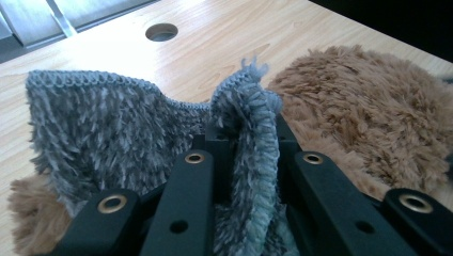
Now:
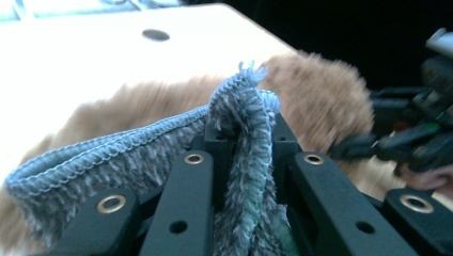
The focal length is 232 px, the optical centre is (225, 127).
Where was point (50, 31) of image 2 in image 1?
[55, 54]
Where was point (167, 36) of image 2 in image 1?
[174, 33]
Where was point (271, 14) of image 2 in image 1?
out of view
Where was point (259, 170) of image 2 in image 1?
moved
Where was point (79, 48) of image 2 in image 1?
[82, 68]
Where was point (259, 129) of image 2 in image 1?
moved
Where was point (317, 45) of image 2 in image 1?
out of view
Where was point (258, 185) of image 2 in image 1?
moved
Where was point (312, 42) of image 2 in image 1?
out of view
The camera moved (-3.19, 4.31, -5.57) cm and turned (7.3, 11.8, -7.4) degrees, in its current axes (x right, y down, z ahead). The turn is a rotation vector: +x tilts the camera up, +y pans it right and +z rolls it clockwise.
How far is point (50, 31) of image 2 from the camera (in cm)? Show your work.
In image 1: (55, 54)
Lens distortion: small
With the camera's turn undone = (55, 54) rotated by (-7.3, -11.8, 7.4) degrees = (-11, 47)
Shift in x = -11 - 50 = -61 px
Pixels from centre = -11 - 225 = -236 px
Depth = (focal length * move right - pixels from centre * move ahead) / shift = (232 * (-3.19) - (-236) * (-5.57)) / (-61) = (-740.08 - 1314.52) / (-61) = -2054.6 / (-61) = 33.7 cm
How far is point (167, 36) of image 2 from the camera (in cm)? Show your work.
In image 1: (174, 33)
Lens distortion: small
With the camera's turn undone = (174, 33) rotated by (-7.3, -11.8, 7.4) degrees = (136, 52)
Shift in x = 136 - 167 = -31 px
Pixels from centre = 136 - 225 = -89 px
Depth = (focal length * move right - pixels from centre * move ahead) / shift = (232 * (-3.19) - (-89) * (-5.57)) / (-31) = (-740.08 - 495.73) / (-31) = -1235.81 / (-31) = 39.9 cm
